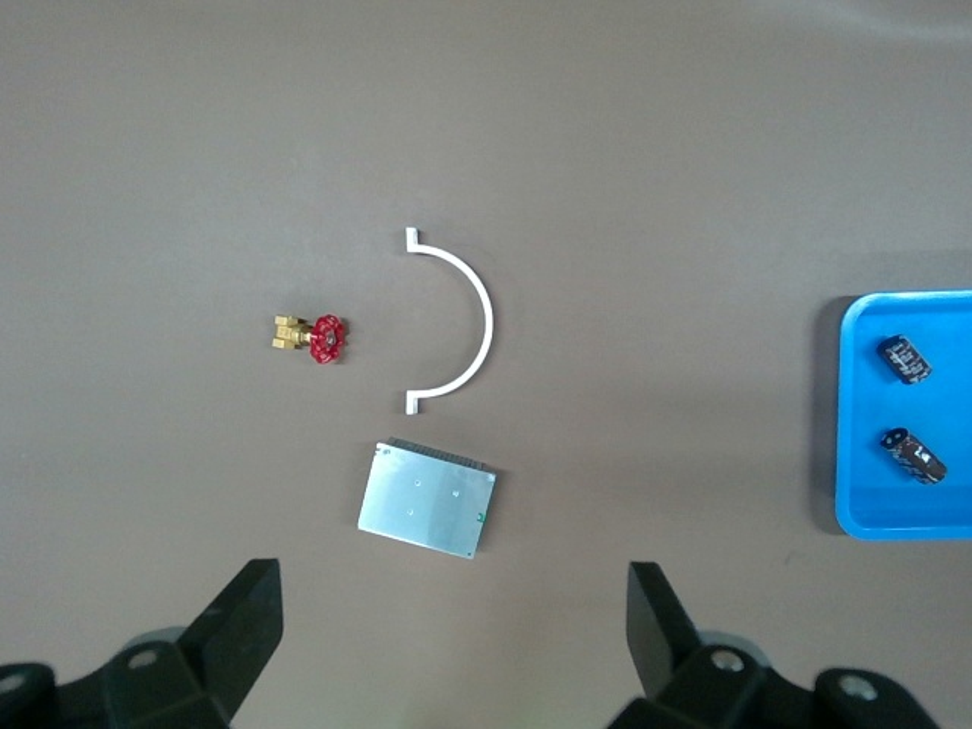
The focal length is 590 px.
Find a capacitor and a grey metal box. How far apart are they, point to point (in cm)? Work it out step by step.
Capacitor: at (905, 448), depth: about 61.3 cm
Grey metal box: at (427, 497), depth: about 62.6 cm
Gap in the image plane: about 50.6 cm
Depth gap = 62.6 - 61.3 = 1.3 cm
Straight-line distance = sqrt(gap in the image plane^2 + depth gap^2) = sqrt(50.6^2 + 1.3^2) = 50.6 cm
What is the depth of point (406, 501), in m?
0.628
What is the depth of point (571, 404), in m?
0.647
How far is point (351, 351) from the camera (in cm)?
64.8
